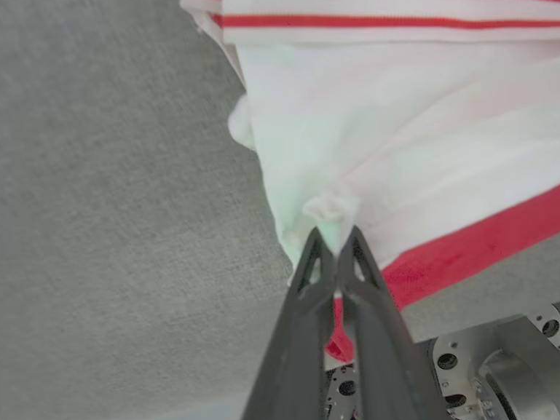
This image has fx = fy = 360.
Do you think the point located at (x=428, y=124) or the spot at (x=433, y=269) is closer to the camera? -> the point located at (x=428, y=124)
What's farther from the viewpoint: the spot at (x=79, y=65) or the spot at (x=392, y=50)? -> the spot at (x=79, y=65)
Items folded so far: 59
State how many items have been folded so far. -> 59 items
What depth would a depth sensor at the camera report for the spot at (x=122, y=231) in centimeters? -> 18cm
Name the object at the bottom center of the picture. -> It is a dark gray two-fingered gripper.
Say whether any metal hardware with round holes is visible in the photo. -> Yes, there is.
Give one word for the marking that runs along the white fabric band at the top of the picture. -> Stripe
